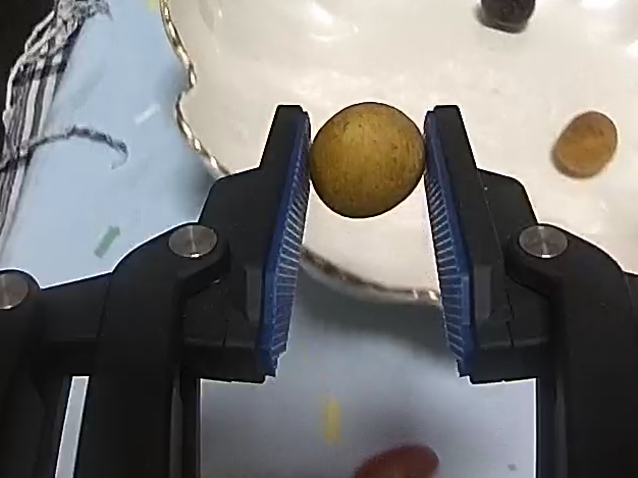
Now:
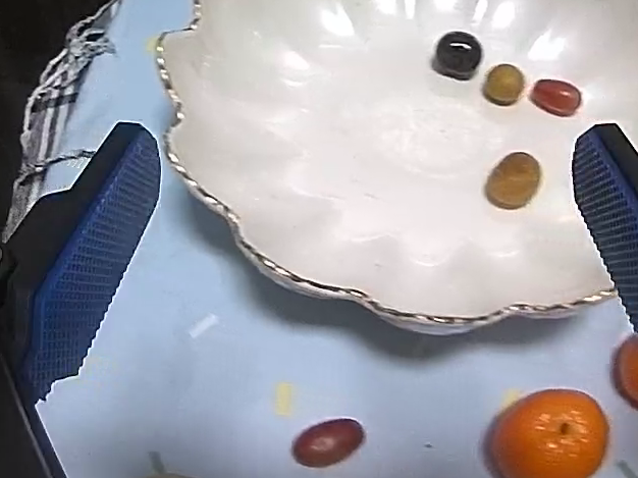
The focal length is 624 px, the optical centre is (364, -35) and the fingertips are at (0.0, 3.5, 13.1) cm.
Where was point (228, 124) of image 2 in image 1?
[249, 88]
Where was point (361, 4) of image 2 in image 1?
out of view
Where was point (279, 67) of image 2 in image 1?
[303, 21]
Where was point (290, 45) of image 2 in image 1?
out of view
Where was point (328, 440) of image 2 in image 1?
[395, 472]
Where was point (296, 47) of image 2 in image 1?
out of view
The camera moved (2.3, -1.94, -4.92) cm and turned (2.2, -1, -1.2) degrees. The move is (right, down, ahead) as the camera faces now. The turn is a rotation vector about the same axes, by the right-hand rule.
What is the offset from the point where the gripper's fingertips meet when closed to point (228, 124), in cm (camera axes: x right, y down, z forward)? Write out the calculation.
Same point in image 1: (249, 88)
Lens distortion: too large to triangulate
Depth by eye ≈ 30.1 cm
Right of the camera ≈ -6.8 cm
Down from the camera ≈ 8.0 cm
Offset = (right, down, depth) - fingertips = (-6.8, 8.0, 30.1) - (0.0, 3.5, 13.1) = (-6.8, 4.5, 17.0) cm
Between the fingers? no
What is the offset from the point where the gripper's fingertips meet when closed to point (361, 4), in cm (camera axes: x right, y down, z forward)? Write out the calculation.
Same point in image 1: out of view, so can't triangulate
Depth by eye ≈ 39.4 cm
Right of the camera = (x - centre x) × depth / focal length = (361 - 364) × 39.4 / 624 = -0.2 cm
Down from the camera = (y - centre y) × depth / focal length = (4 - (-35)) × 39.4 / 624 = 2.5 cm
Offset = (right, down, depth) - fingertips = (-0.2, 2.5, 39.4) - (0.0, 3.5, 13.1) = (-0.2, -1.0, 26.3) cm
Between the fingers? no
